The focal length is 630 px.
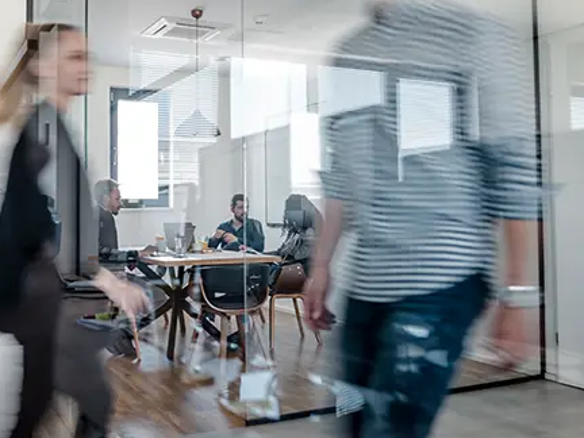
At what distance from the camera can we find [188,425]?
293cm

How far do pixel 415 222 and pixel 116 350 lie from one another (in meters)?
1.56

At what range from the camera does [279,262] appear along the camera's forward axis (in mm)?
3724

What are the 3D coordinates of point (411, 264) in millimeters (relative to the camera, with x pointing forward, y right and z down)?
(1086, 201, 76)

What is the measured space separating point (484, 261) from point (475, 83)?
0.96 feet

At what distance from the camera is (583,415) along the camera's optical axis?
3082 millimetres

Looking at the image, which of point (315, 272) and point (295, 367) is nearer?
point (315, 272)

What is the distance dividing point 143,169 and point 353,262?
3267 mm

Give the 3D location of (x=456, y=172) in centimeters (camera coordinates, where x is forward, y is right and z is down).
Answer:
(106, 27, -8)

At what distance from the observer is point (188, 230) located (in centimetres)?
425

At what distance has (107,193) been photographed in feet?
11.7

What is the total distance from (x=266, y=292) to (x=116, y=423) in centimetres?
134

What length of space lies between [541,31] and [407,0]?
2.78 m

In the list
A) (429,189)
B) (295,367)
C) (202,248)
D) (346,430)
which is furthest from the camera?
(202,248)

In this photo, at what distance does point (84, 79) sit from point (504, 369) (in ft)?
4.85

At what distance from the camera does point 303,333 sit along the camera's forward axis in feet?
9.19

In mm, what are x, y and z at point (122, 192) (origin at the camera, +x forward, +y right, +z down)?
(3930, -1075, -166)

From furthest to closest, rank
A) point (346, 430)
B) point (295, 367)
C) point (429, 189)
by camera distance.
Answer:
point (295, 367) → point (346, 430) → point (429, 189)

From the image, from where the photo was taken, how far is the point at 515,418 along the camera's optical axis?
3.05 meters

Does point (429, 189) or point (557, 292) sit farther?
point (557, 292)

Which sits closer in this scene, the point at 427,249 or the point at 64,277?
the point at 427,249

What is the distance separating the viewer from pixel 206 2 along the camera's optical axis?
4.28 m

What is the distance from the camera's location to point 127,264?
138 inches
